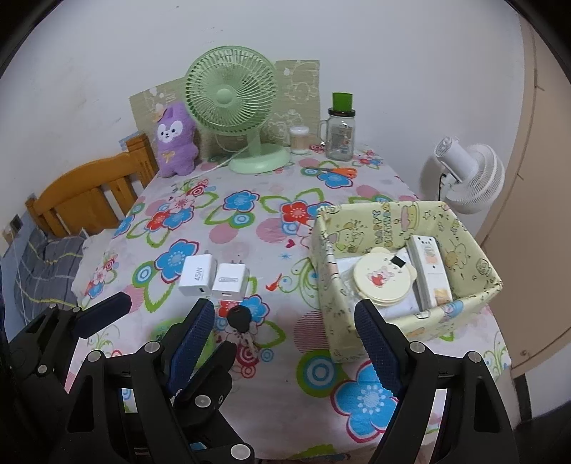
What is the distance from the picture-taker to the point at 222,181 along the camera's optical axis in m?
0.520

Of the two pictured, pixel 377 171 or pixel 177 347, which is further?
pixel 377 171

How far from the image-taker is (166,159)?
0.536 meters

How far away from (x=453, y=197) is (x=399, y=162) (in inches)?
9.61

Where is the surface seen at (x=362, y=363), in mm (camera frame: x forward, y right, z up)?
(211, 88, -134)

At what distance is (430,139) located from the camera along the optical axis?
636 mm

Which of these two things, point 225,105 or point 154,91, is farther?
point 154,91

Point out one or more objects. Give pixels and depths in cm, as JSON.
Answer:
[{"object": "yellow patterned box", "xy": [323, 257], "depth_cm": 21.3}, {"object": "round cream case", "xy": [380, 280], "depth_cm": 23.2}, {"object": "key", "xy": [238, 318], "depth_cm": 26.3}]

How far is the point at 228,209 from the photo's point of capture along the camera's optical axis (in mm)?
426

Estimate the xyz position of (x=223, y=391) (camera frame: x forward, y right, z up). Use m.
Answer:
(0.073, -0.025, -0.060)

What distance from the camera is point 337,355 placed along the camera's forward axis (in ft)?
0.615

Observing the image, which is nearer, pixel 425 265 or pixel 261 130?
pixel 425 265

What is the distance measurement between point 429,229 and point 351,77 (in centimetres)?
53.2

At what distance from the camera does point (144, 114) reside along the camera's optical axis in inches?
20.11

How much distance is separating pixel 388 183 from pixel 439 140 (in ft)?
1.554

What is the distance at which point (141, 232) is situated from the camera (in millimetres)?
404

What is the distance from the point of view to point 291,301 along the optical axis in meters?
0.279

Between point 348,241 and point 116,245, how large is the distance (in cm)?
46.6
